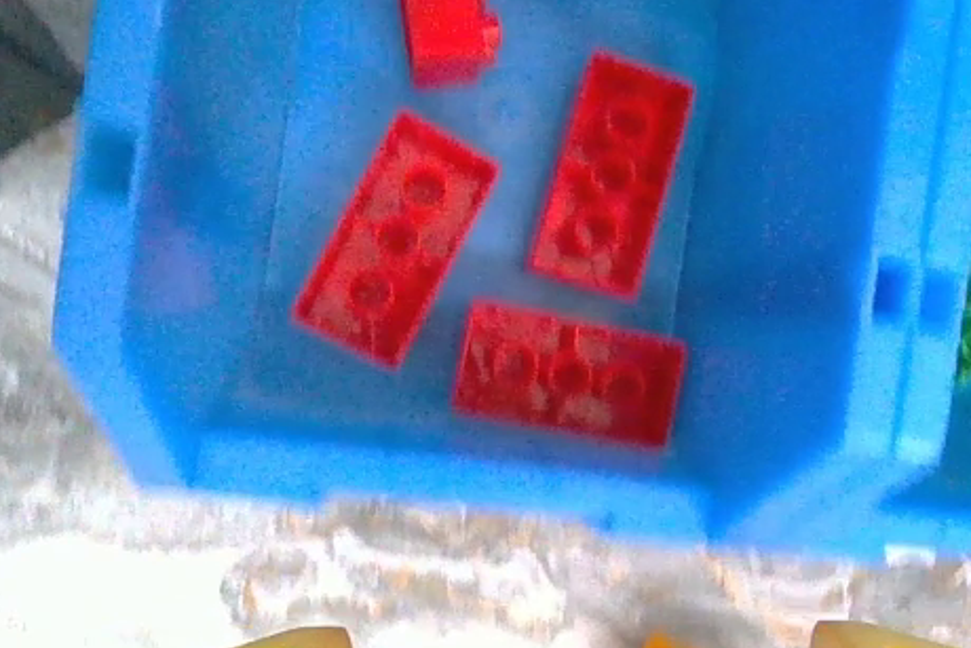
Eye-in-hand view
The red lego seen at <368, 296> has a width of 0.032 m.
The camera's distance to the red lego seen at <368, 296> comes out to 0.231 m.
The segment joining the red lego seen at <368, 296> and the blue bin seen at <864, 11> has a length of 0.143 m.
